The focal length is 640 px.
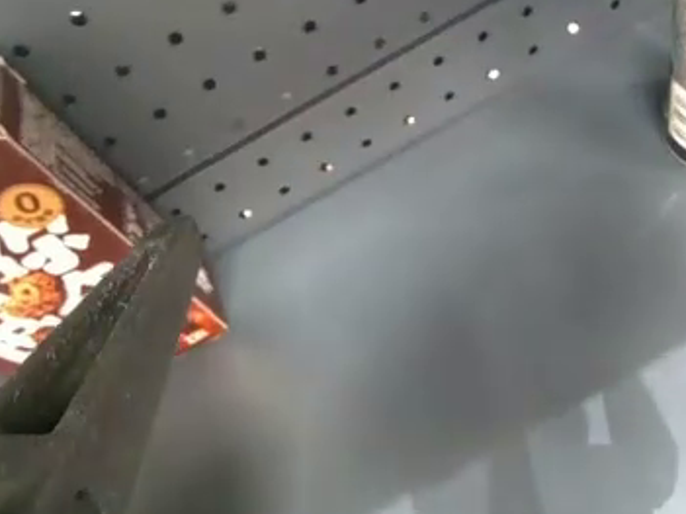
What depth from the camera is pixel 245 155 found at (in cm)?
31.3

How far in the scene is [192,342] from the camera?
32.3cm

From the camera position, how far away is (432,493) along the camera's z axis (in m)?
0.245

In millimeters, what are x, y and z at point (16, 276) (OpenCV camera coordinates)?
(-122, 8, 253)

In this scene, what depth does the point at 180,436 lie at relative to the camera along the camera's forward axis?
301 mm

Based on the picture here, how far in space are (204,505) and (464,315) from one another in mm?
138

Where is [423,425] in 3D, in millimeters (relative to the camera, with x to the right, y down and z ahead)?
(33, 69, 261)

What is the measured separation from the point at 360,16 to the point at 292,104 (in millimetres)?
50

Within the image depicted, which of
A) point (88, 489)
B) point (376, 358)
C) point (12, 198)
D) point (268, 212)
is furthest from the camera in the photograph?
point (268, 212)

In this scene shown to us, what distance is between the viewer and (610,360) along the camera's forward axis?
24.6 centimetres

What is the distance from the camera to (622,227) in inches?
10.81

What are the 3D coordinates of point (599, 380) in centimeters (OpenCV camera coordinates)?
(10.0, 4.8, 24.4)

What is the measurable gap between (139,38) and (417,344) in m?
0.167

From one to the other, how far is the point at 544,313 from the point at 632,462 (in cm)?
6.9

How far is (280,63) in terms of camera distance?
0.286 metres

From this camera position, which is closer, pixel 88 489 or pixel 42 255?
pixel 88 489

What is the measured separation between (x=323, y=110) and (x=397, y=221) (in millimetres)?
64

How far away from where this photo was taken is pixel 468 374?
26.5 cm

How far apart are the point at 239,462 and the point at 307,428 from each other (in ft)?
0.111

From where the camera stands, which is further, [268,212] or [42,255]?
[268,212]

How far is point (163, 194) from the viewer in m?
0.312

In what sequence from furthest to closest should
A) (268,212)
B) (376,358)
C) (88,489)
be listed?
(268,212)
(376,358)
(88,489)
